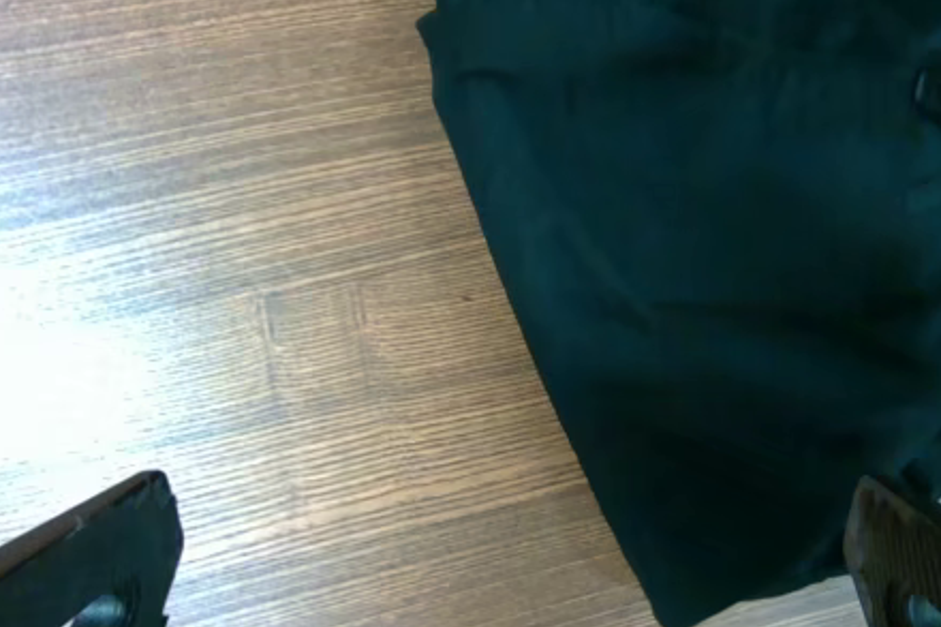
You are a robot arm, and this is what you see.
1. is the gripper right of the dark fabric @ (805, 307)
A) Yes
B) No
B)
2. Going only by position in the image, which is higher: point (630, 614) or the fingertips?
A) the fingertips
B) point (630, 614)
A)
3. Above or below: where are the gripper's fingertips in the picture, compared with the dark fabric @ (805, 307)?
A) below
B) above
A)
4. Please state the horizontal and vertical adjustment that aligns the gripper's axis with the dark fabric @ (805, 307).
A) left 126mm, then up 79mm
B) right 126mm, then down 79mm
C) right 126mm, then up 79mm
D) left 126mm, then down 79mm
B)
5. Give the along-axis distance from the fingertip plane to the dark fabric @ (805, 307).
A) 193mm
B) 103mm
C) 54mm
A)
